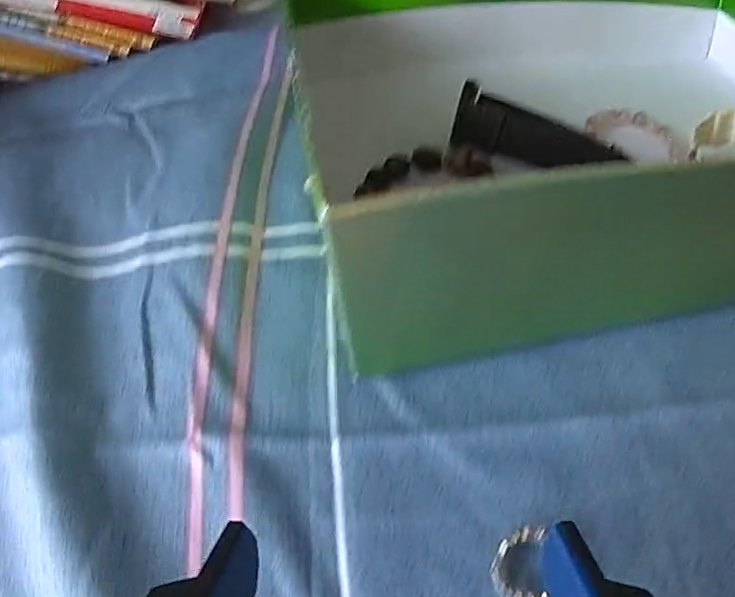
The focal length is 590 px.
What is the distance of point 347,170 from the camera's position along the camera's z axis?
25.7cm

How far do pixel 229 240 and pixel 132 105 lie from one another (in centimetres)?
16.3

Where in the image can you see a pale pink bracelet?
(628, 128)

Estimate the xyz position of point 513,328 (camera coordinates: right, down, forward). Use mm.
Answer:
(46, 9, 181)

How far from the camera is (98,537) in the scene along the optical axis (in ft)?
0.525

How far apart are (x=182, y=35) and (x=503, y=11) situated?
222 millimetres

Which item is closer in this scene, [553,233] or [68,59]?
[553,233]

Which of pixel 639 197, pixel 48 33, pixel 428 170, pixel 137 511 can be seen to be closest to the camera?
pixel 639 197

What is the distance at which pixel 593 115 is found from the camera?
27.4 cm

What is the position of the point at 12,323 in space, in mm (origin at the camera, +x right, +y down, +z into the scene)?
(-152, 6, 220)

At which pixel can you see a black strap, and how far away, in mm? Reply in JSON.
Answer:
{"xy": [533, 137], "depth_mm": 235}

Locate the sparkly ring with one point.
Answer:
[518, 569]

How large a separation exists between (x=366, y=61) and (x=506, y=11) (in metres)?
0.083

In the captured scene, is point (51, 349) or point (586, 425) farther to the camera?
point (51, 349)

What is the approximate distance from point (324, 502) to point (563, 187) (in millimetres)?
109

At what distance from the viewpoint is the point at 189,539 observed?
161 mm

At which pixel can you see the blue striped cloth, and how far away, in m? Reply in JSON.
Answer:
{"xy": [34, 368], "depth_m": 0.204}

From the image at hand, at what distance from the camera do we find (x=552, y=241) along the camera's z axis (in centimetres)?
15.2

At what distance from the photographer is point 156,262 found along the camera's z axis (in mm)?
238

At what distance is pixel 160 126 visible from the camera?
312mm

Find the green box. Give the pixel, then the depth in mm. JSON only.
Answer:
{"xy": [628, 272], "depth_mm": 168}

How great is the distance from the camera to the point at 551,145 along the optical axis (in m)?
0.234

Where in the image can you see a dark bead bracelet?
[398,168]
